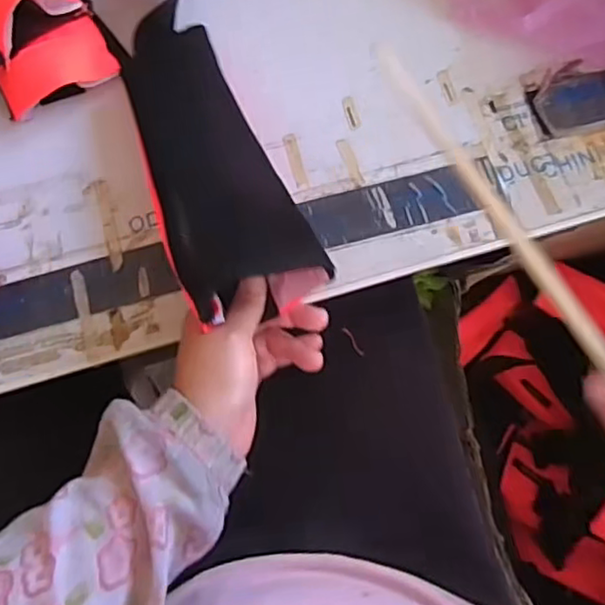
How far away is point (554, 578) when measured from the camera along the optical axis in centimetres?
100.7

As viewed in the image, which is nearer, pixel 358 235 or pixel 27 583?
pixel 27 583

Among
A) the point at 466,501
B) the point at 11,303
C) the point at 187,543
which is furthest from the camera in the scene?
the point at 466,501

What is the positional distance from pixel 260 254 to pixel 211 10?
0.24 metres

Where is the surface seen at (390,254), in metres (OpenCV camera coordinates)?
(0.063, -0.042, 0.481)

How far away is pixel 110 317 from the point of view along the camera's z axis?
0.46m

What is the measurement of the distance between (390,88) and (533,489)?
27.88 inches

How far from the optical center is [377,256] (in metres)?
0.48

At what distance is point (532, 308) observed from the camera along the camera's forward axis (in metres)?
1.07

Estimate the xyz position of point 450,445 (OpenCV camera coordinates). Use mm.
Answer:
(112, 101, 553)

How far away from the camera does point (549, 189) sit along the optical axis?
0.49 metres

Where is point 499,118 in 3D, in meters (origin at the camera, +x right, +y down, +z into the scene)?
(0.156, -0.150, 0.493)

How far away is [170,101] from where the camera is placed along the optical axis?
44.4 cm

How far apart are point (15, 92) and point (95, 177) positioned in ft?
0.31

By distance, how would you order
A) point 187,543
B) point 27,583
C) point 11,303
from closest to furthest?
point 27,583
point 187,543
point 11,303

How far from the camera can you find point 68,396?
58.5 cm

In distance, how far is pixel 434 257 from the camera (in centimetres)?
48.2

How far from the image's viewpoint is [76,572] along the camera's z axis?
0.36 metres

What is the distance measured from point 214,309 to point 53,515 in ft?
0.45

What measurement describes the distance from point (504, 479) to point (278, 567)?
65.3 centimetres

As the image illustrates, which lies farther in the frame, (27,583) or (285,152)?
(285,152)

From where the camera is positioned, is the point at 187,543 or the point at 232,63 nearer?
the point at 187,543

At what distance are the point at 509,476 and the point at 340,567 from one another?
632 mm
